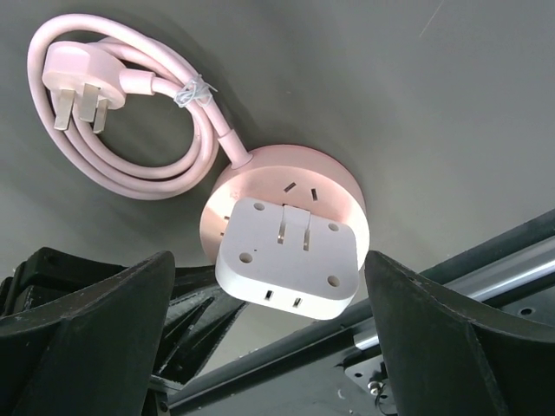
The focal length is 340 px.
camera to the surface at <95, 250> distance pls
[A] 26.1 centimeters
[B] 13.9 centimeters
A
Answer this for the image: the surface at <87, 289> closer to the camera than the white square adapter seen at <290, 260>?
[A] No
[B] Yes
B
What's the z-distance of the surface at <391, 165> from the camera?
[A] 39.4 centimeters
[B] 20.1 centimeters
B
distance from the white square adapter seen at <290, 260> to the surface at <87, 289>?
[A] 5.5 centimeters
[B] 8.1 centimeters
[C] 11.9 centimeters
B
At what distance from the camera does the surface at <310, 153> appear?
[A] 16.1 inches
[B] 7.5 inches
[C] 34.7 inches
B
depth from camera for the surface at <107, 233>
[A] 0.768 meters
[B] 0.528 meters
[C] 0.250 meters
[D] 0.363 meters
C
